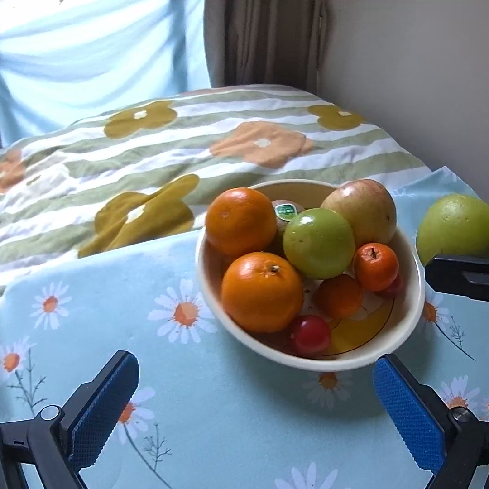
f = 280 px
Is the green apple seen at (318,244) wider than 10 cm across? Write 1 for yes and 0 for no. 0
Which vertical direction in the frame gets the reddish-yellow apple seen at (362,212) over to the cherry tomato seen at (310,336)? down
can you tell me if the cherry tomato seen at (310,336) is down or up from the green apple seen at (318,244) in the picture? down
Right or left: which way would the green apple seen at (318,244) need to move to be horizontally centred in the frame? left
